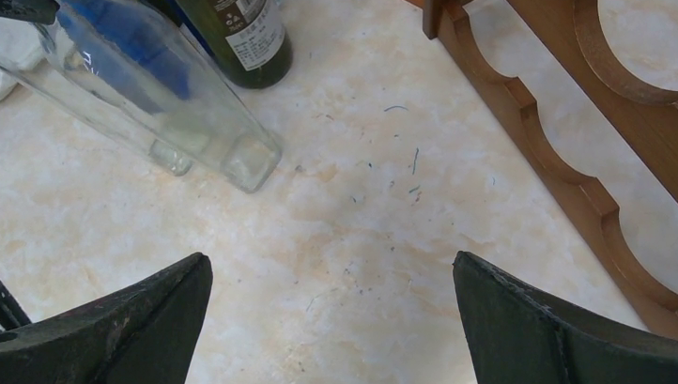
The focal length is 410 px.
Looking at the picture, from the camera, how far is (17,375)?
0.192 ft

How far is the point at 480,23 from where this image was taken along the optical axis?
1.254 ft

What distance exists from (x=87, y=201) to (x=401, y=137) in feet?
1.02

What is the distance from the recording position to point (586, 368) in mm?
70

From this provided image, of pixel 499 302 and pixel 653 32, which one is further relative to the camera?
pixel 653 32

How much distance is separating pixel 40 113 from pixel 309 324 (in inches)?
14.94

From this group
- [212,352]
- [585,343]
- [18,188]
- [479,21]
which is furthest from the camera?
[18,188]

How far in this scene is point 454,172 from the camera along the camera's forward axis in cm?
34.2

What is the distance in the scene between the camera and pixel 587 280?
29.7cm

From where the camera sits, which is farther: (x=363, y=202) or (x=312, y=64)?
(x=312, y=64)

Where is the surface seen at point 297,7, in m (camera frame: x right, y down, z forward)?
(-0.043, -0.192, 0.429)

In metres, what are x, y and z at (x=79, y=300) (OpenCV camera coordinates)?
(-0.238, 0.100, 0.368)

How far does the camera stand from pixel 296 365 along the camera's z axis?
1.036 feet

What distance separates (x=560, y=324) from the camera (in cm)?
8.2

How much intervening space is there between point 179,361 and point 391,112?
296 mm

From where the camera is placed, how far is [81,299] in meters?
0.37

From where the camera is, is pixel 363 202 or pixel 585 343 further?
pixel 363 202

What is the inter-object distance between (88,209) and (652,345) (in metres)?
0.44

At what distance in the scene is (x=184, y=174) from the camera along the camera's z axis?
0.39m

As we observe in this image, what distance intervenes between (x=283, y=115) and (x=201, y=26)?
0.344 feet

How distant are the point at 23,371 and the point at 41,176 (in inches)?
17.55

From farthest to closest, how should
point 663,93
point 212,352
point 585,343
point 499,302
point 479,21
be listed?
1. point 479,21
2. point 212,352
3. point 663,93
4. point 499,302
5. point 585,343

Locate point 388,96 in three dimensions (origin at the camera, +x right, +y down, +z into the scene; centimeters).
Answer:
(4.5, -8.8, 37.6)
